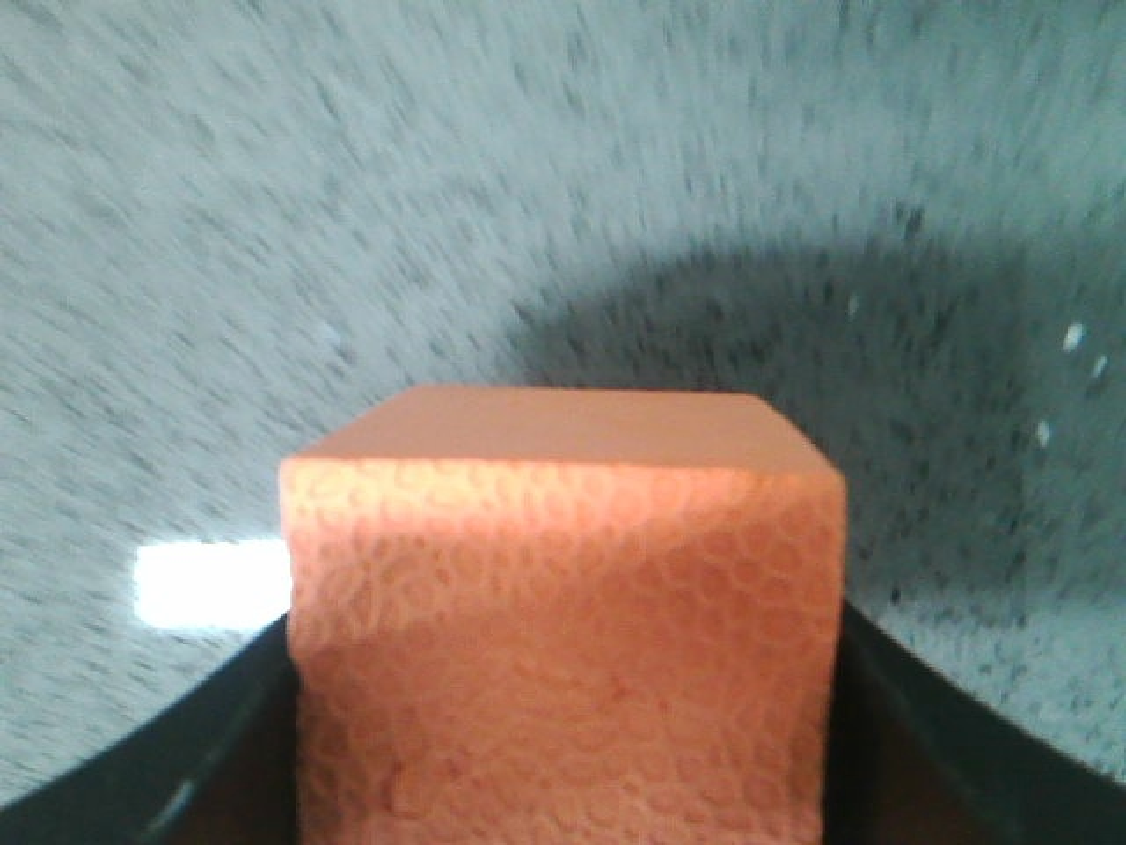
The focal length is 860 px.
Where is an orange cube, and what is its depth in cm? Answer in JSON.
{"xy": [558, 617], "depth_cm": 9.0}
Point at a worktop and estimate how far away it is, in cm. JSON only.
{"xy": [530, 213], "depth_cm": 17.6}
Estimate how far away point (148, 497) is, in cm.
19.0
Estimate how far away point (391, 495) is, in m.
0.090
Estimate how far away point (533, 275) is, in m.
0.177
